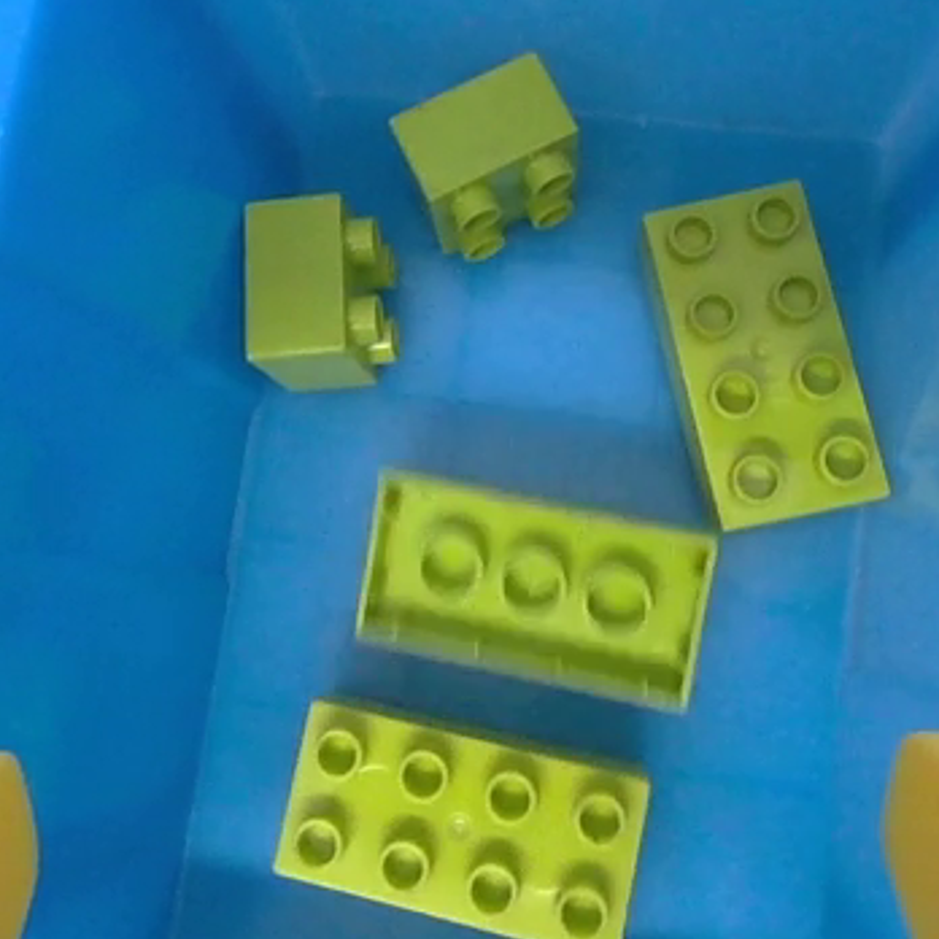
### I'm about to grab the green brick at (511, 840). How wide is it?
~3.2 centimeters

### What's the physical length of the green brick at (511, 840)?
~6.3 centimeters

